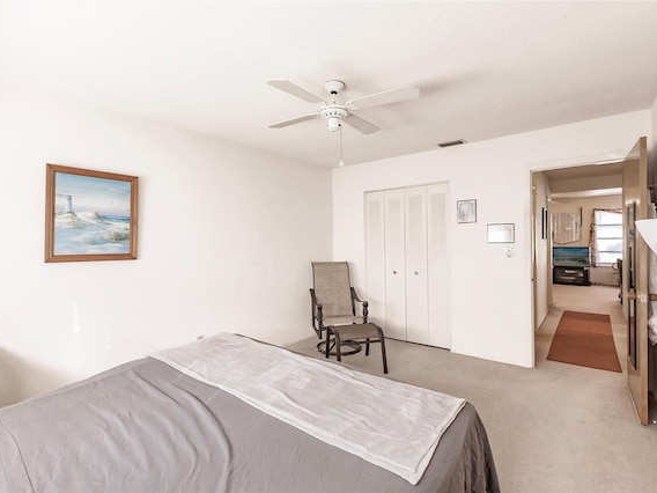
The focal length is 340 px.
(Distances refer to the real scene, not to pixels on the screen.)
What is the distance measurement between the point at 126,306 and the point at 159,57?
202cm

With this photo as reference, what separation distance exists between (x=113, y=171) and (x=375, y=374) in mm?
2656

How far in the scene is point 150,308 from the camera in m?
3.06

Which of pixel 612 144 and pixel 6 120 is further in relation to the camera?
pixel 612 144

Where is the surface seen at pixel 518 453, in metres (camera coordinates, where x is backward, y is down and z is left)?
(-2.14, 1.31, -1.21)

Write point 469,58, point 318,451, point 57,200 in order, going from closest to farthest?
point 318,451 → point 469,58 → point 57,200

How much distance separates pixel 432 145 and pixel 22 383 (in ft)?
14.2

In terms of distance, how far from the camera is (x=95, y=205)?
2.72 metres

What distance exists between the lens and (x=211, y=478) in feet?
3.65

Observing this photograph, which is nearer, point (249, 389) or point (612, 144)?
point (249, 389)

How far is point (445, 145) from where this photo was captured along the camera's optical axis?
3961mm

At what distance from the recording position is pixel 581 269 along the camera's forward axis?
887cm

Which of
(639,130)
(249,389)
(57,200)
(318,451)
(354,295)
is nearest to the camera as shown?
(318,451)

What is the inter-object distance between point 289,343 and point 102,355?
2.11 m

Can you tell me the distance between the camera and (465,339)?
13.1 feet

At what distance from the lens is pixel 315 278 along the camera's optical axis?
4561mm

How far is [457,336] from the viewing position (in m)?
4.05

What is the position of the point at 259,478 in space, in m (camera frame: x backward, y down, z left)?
(-1.11, 0.77, 0.23)

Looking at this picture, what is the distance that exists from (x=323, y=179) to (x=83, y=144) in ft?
9.75

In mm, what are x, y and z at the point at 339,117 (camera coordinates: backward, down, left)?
(-2249, -862, -73)

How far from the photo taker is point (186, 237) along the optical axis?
10.9ft

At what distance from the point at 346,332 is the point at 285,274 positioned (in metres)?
1.19
